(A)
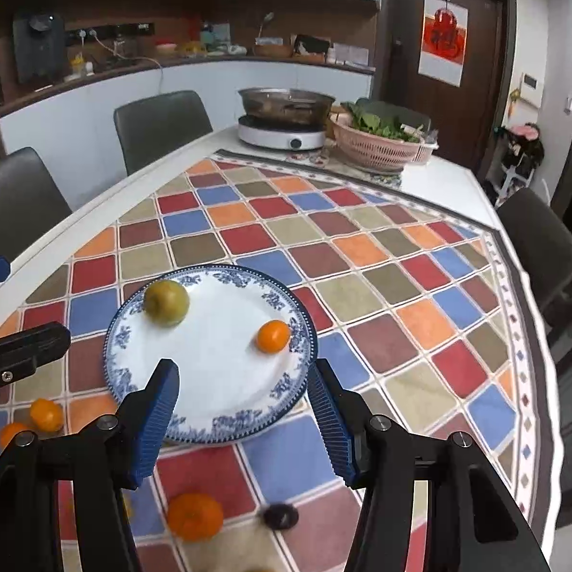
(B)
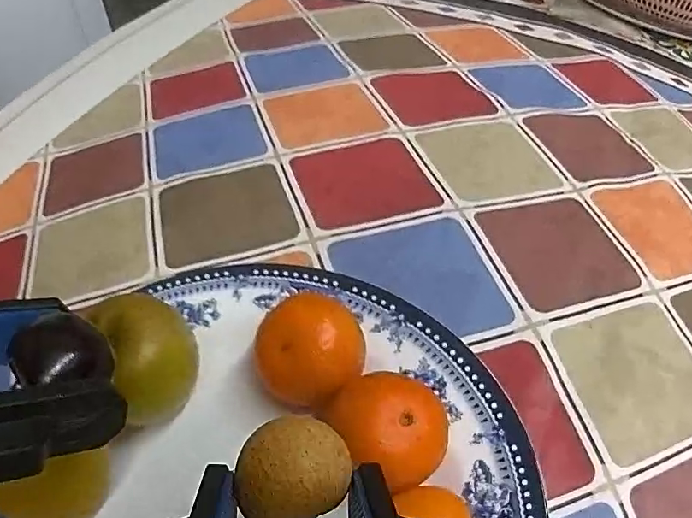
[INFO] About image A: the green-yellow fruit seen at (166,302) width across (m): 0.051
